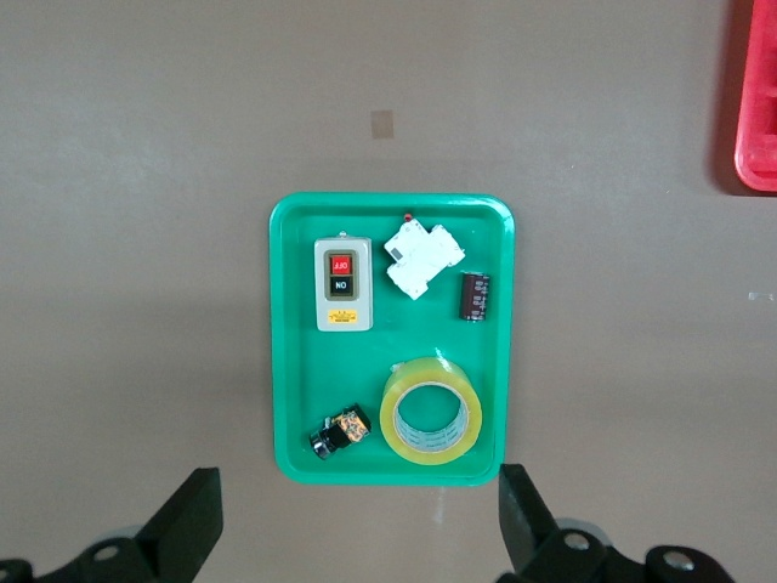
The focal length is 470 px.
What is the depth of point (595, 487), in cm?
57.3
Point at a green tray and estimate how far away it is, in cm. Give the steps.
Pixel: (324, 371)
Edges: (388, 483), (392, 193)
Size in the image = sqrt((392 - 388)^2 + (483 - 193)^2) = 290 px
Physical size: about 33.0 cm
Distance from the camera = focal length * physical size / size in the image = 470 * 33.0 / 290 = 53.5 cm
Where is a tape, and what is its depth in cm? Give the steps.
Pixel: (427, 448)
Edges: (430, 357), (430, 464)
Size in the image = 464 - 357 = 107 px
Physical size: about 11.7 cm
Distance from the camera = focal length * physical size / size in the image = 470 * 11.7 / 107 = 51.4 cm
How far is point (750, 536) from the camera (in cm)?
58.0
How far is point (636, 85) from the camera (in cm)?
50.5
